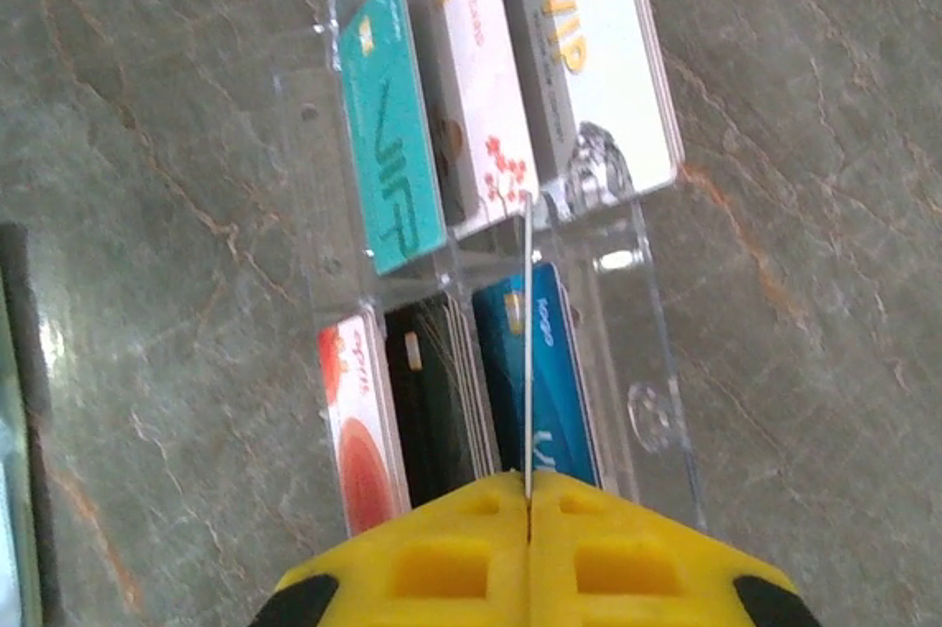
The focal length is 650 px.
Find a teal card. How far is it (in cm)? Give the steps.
Pixel: (401, 203)
Endpoints: (367, 2), (409, 258)
Apparent size = √((409 − 367)² + (258 − 2)²) = 259 px
Actual size ≈ 8.5 cm
Distance from the camera = focal length × actual size ÷ apparent size = 650 × 8.5 ÷ 259 = 21.3 cm
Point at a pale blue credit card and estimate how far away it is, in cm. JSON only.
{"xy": [562, 448], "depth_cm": 16.5}
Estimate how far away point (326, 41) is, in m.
0.258
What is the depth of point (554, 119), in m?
0.174
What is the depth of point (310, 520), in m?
0.233
